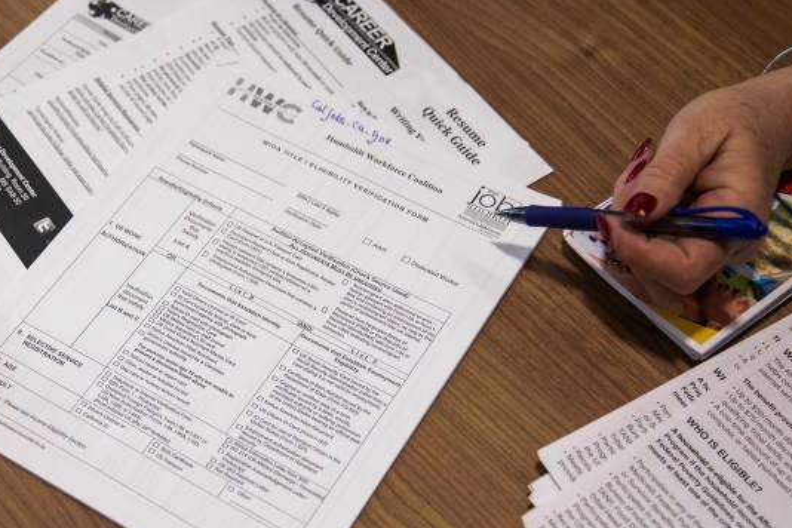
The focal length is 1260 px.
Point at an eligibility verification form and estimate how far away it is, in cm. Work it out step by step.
Position in the image: (242, 328)
Edges: (46, 479), (442, 168)
Span in pixels = √((442 − 46)² + (479 − 168)²) = 504 px
True span ≈ 27.0 cm
Distance = focal length × true span / span in pixels = 1260 × 27.0 / 504 = 67.5 cm
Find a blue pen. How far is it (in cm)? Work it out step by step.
Position in the image: (656, 227)
Edges: (499, 212), (766, 227)
Span in pixels = √((766 − 499)² + (227 − 212)²) = 267 px
True span ≈ 14.0 cm
Distance = focal length × true span / span in pixels = 1260 × 14.0 / 267 = 66.1 cm
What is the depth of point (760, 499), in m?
0.625
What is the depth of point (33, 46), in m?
0.791
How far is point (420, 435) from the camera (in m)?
0.654
